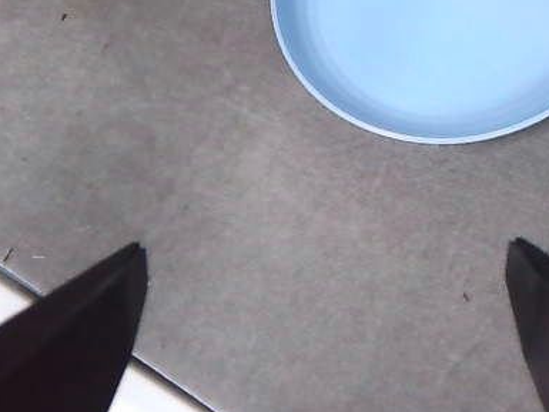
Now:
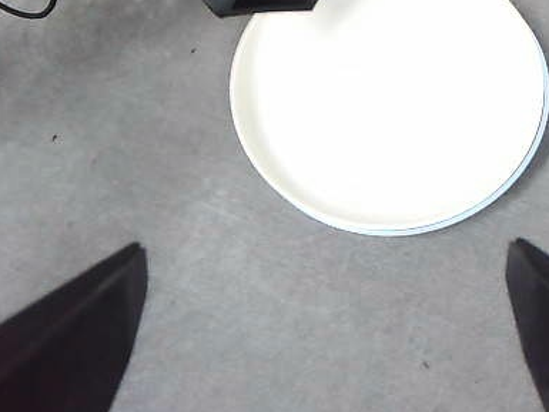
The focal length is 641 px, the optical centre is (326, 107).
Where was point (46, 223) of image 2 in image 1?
[53, 110]
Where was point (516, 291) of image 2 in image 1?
on the gripper
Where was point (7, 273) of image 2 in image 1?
[12, 162]
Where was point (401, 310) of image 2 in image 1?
[441, 233]
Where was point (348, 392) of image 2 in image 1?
[375, 319]
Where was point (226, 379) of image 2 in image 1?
[240, 293]
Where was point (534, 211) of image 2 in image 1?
out of view
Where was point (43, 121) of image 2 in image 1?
out of view
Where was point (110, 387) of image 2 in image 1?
on the gripper
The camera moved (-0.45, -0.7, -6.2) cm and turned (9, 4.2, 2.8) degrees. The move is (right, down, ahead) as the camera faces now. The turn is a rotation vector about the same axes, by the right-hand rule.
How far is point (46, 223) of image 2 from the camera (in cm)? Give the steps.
Same point in image 1: (53, 110)
Lens distortion: small
With the camera's turn undone = (53, 110) rotated by (-9, -4.2, -2.8) degrees = (-6, 229)
Shift in x = -6 - 46 = -52 px
Pixels from centre = -6 - 326 = -332 px
Depth = (focal length * move right - pixels from centre * move ahead) / shift = (641 * (-0.45) - (-332) * (-6.2)) / (-52) = (-288.45 - 2058.4) / (-52) = -2346.85 / (-52) = 45.1 cm
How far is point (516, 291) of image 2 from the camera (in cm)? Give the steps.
Same point in image 1: it moves with the camera, so can't triangulate
Estimated depth ~ 11.5 cm
